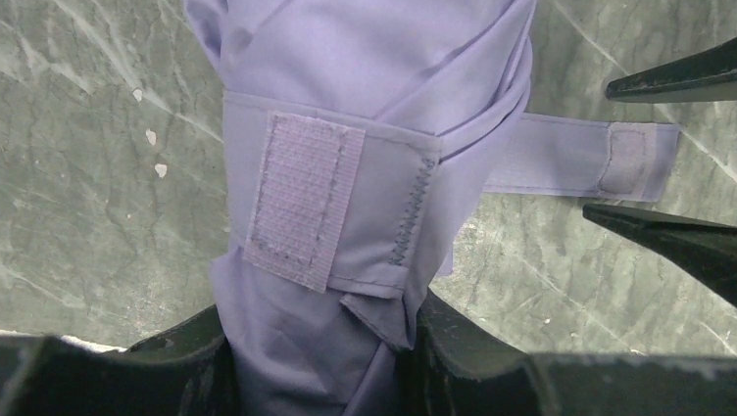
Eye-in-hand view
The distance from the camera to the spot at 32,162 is 13.2cm.
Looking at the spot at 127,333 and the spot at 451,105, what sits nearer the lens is the spot at 451,105.
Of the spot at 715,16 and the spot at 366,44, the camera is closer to the spot at 366,44.
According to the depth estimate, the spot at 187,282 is 14.8cm from the camera.
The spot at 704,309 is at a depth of 18.4cm.
